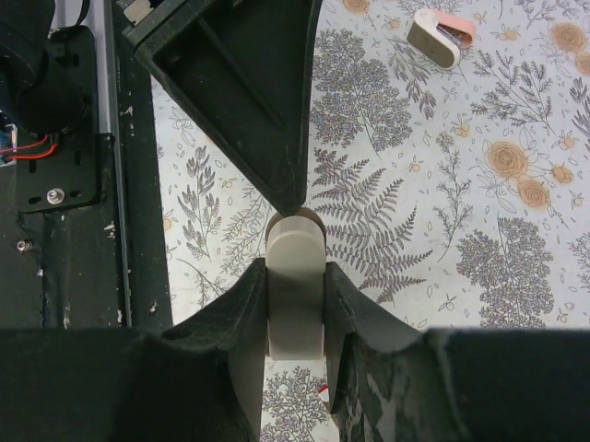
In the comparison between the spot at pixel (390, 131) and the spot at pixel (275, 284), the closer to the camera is the spot at pixel (275, 284).
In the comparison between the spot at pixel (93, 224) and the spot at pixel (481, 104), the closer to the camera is the spot at pixel (93, 224).
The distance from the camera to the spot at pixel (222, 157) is 34.3 centimetres.
